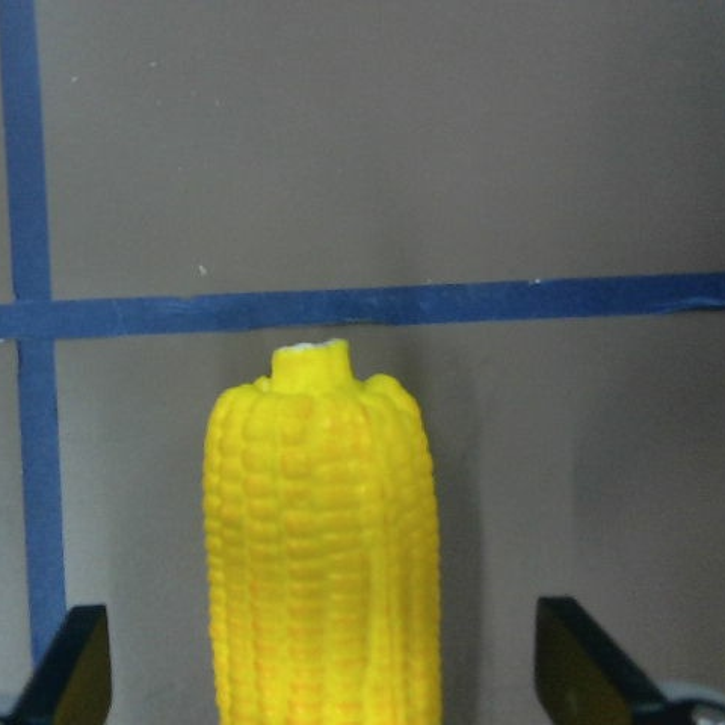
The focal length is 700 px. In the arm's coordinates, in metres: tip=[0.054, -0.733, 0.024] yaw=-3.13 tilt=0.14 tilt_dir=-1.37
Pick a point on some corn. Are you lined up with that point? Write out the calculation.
Corn: pixel (320, 506)
Going straight down, the gripper lands at: (318, 617)
Offset right in the image ≈ 0.000 m
Offset up in the image ≈ 0.029 m
Image right, in the arm's axes = (cos(yaw), sin(yaw)) = (cos(-3.13), sin(-3.13)) = (-1.000, -0.012)
Image up, in the arm's axes = (-sin(yaw), cos(yaw)) = (0.012, -1.000)
Move = offset right × image right + offset up × image up = 0.000 × (-1.000, -0.012) + 0.029 × (0.012, -1.000) = (0.000, -0.029) m
New position = tip + move = (0.054, -0.733) + (0.000, -0.029) = (0.054, -0.762) m
Length of the move = √(0.000² + (-0.029)²) = 0.029 m
Lined up (within 0.02 m)? 0.029 ≥ 0.02, so no
